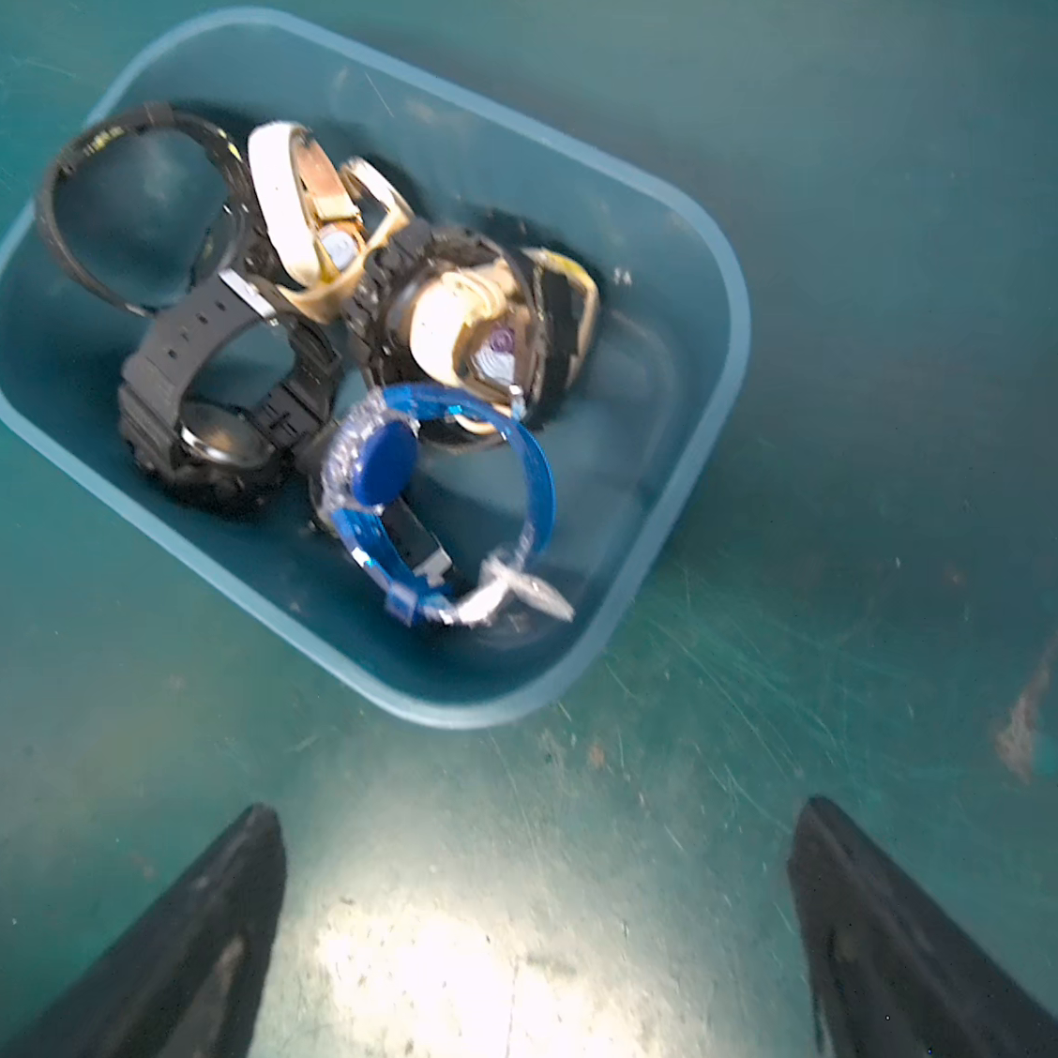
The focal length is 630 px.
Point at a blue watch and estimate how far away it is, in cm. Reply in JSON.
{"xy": [369, 462], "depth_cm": 20.7}
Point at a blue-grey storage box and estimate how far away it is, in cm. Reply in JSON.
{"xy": [488, 170], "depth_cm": 23.5}
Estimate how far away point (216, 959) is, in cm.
8.2
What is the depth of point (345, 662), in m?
0.174
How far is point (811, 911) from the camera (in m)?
0.092
